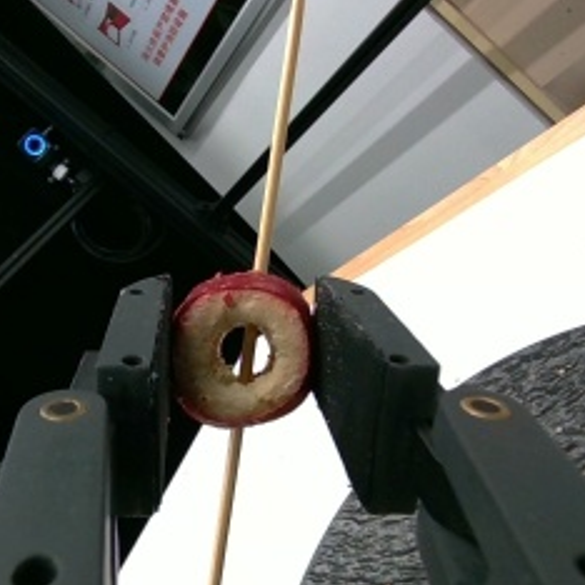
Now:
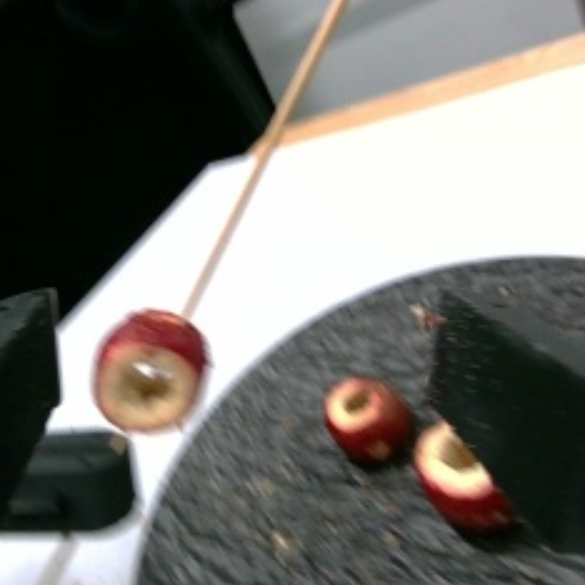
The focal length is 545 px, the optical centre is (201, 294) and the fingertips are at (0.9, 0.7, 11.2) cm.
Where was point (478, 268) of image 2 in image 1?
[528, 357]
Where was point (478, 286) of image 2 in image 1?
[533, 374]
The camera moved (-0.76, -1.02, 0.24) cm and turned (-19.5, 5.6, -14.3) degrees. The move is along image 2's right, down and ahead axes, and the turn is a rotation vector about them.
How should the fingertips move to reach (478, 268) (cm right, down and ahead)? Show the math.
In image 1: (528, 357)
Lens distortion: small
With the camera's turn undone = (528, 357) rotated by (19.5, -5.6, 14.3) degrees = (457, 242)
Disparity in y = 242 - 268 = -26 px
Pixels from centre = 242 - 294 = -52 px
Depth = (focal length * move down - pixels from centre * move ahead) / disparity = (545 * (-1.02) - (-52) * 0.24) / (-26) = (-555.9 - (-12.48)) / (-26) = -543.42 / (-26) = 20.9 cm
Right of the camera = (x - centre x) * depth / focal length = (478 - 201) * 20.9 / 545 = 10.6 cm
Down from the camera = (y - centre y) * depth / focal length = (268 - 294) * 20.9 / 545 = -1.0 cm
From the fingertips = (right, down, depth) - fingertips = (10.6, -1.0, 20.9) - (0.9, 0.7, 11.2) = (9.7, -1.7, 9.7) cm
Is that point where the fingertips would close? no
